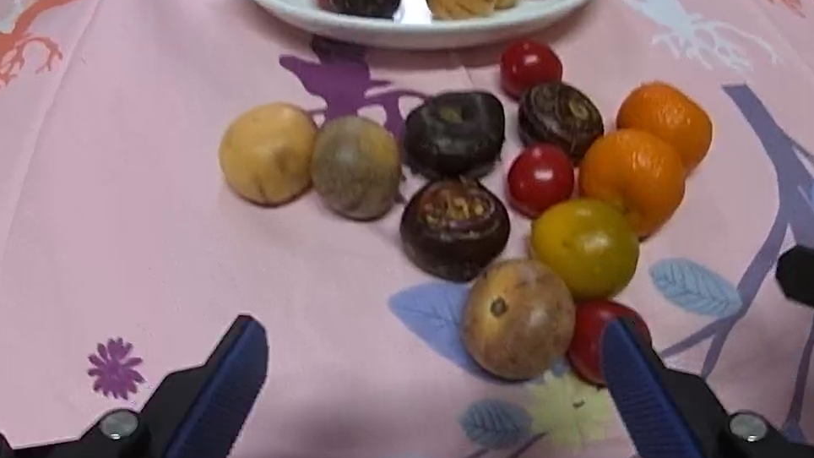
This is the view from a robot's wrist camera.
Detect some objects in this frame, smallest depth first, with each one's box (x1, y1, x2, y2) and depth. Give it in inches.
1. brown passion fruit: [461, 259, 575, 381], 6.3 in
2. red cherry tomato: [567, 300, 652, 387], 6.7 in
3. yellow cherry tomato: [531, 199, 639, 300], 7.0 in
4. dark brown water chestnut: [400, 178, 510, 281], 7.6 in
5. yellow potato: [219, 102, 317, 206], 8.0 in
6. red cherry tomato: [507, 143, 575, 218], 8.2 in
7. dark brown water chestnut: [404, 90, 506, 178], 8.6 in
8. dark brown water chestnut: [518, 81, 605, 163], 9.0 in
9. red cherry tomato: [500, 40, 563, 98], 9.9 in

